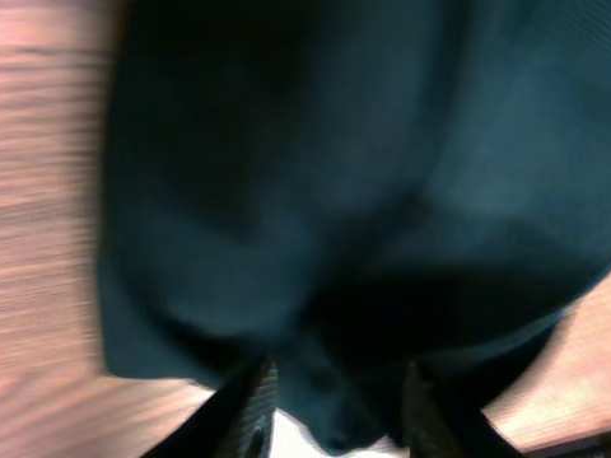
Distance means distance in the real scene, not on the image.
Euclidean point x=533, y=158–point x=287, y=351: 15.1 centimeters.
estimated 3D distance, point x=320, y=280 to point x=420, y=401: 12.1 centimeters.
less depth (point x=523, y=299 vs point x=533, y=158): Point x=533, y=158.
